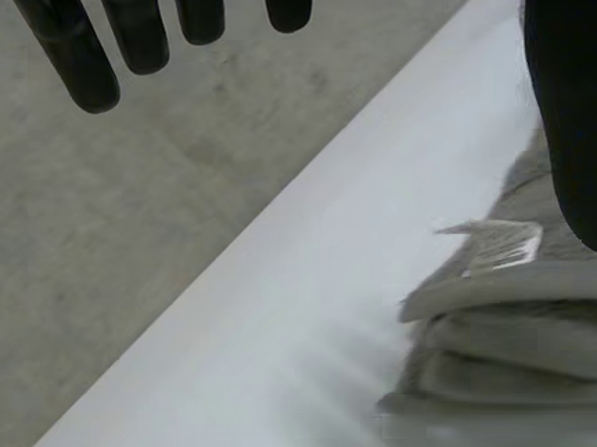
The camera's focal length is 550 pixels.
how far past pixel (398,422) is pixel (87,318), depth-wise
Measure in cm. Round it. Leave out the unit.
Answer: 37
how far past pixel (207,371) is pixel (161,336), depth-wise
Measure in cm. Round it. Leave out the unit.
Answer: 15
how far past pixel (78,224) is pixel (373,93), depth-wise
Measure in cm. Round it. Leave out the unit.
Answer: 14
